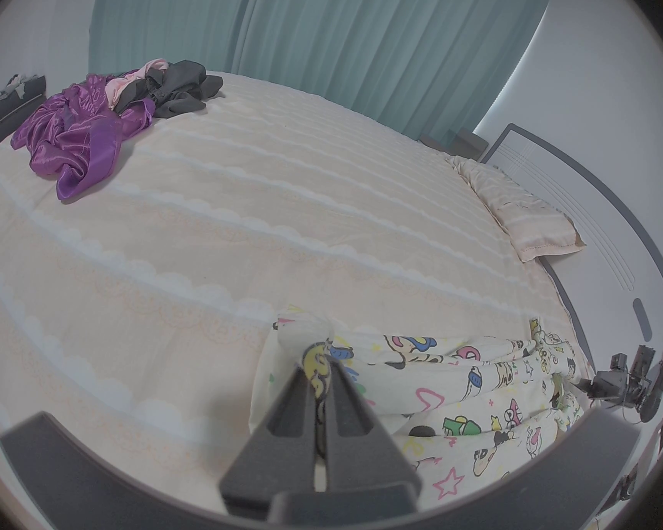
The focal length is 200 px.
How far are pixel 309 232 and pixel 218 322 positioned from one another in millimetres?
112

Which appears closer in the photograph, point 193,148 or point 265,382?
point 265,382

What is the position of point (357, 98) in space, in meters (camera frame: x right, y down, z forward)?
(0.185, -1.092, 1.064)

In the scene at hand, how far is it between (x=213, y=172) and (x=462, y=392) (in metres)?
0.30

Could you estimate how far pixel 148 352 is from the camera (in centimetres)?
8.2

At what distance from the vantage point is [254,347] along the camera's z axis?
0.11 metres

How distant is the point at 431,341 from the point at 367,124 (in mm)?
865

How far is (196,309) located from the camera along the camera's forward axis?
108mm

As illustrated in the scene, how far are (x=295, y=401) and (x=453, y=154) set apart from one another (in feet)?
5.71

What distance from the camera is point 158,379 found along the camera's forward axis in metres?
0.08

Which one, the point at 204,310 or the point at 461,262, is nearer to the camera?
the point at 204,310

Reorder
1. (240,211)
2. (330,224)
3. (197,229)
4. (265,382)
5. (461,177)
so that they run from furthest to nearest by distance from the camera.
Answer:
(461,177) → (330,224) → (240,211) → (197,229) → (265,382)

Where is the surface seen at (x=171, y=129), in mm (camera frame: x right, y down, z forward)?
(-248, -210, 212)

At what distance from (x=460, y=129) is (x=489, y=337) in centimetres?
172.5

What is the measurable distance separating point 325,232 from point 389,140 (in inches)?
26.37

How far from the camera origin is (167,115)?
22.7 cm

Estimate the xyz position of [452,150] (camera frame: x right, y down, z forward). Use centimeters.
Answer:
(93.9, -86.5, 126.1)

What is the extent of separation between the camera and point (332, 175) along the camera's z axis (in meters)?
0.28

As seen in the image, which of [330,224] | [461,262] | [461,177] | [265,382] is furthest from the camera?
[461,177]

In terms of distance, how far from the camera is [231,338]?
10.9cm

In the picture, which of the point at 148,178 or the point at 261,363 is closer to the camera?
the point at 261,363

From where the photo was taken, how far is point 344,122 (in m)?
0.58

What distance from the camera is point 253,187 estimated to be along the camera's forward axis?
19.8 centimetres
